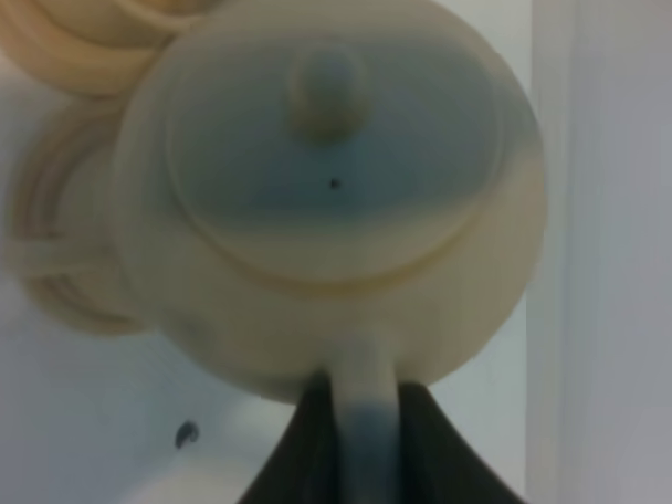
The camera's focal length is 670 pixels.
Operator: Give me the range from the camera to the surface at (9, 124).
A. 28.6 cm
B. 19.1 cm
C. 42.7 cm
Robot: B. 19.1 cm
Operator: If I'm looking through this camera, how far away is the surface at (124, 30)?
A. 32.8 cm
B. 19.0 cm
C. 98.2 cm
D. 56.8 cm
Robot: B. 19.0 cm
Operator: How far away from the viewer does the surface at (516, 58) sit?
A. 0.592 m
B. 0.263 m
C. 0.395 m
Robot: C. 0.395 m
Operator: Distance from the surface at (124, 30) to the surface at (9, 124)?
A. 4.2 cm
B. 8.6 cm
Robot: A. 4.2 cm
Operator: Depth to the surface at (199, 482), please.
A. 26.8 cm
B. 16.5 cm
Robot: A. 26.8 cm
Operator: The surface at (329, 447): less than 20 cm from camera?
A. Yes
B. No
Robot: A. Yes
